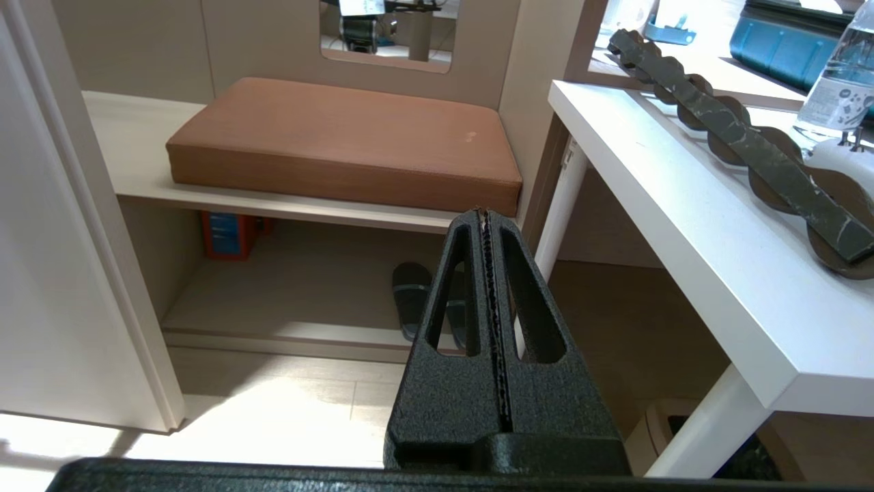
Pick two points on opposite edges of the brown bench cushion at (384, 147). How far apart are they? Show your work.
Real size ≈ 64.7 cm
Opposite edges: (182, 126), (514, 161)
Size in the image = √((514 - 182)² + (161 - 126)²) = 334 px
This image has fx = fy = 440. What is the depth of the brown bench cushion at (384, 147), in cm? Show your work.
Depth = focal length × real size / size in the image = 440 × 64.7 / 334 = 85.2 cm
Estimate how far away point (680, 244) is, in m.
0.338
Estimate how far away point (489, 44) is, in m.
1.087
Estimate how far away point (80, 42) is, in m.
1.053
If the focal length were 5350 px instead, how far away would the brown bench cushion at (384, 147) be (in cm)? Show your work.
Depth = focal length × real size / size in the image = 5350 × 64.7 / 334 = 1036.4 cm
